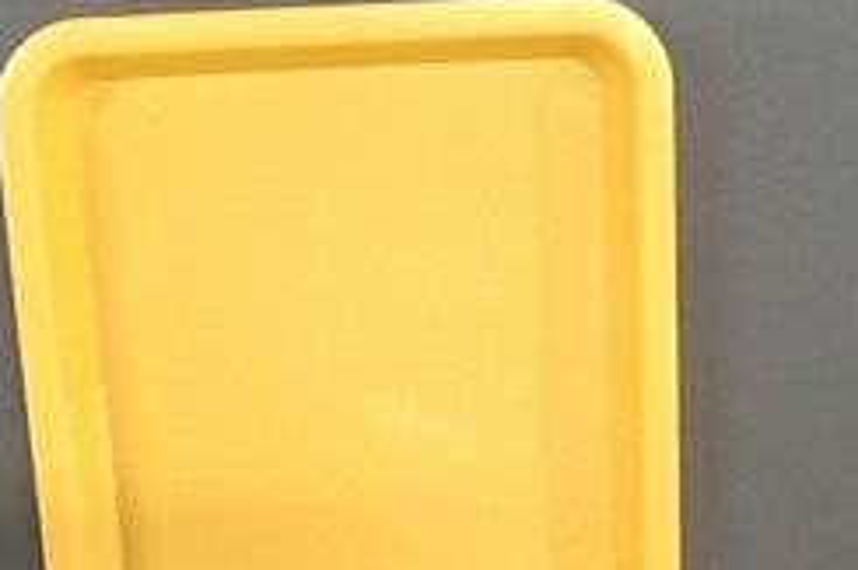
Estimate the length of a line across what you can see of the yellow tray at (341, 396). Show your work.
True span ≈ 26.7 cm
Opposite edges: (25, 416), (676, 387)
Span in pixels = √((676 - 25)² + (416 - 387)²) = 652 px
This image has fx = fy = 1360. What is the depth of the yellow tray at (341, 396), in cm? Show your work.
Depth = focal length × true span / span in pixels = 1360 × 26.7 / 652 = 55.7 cm
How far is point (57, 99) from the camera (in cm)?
54.4
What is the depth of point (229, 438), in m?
0.59
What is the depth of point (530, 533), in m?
0.59
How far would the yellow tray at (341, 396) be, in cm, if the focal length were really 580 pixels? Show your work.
Depth = focal length × true span / span in pixels = 580 × 26.7 / 652 = 23.8 cm
